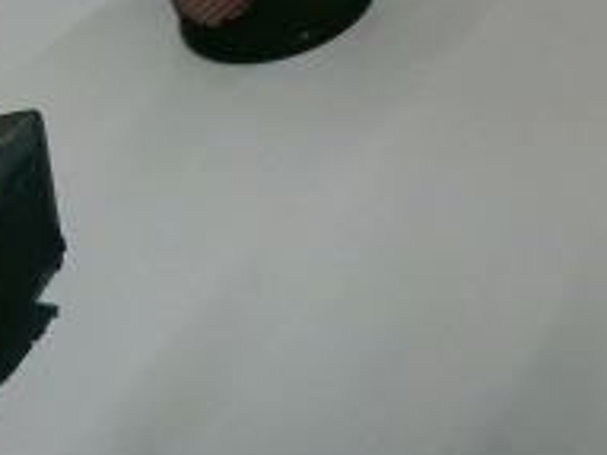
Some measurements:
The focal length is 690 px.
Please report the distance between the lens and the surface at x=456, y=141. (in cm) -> 20.0 centimetres
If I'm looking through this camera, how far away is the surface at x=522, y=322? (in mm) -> 157 millimetres
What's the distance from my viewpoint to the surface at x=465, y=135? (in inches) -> 7.9 inches
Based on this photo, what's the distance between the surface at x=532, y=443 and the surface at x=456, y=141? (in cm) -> 9.1 centimetres
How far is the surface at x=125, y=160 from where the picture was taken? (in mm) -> 231 millimetres
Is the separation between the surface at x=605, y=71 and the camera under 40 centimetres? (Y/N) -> Y
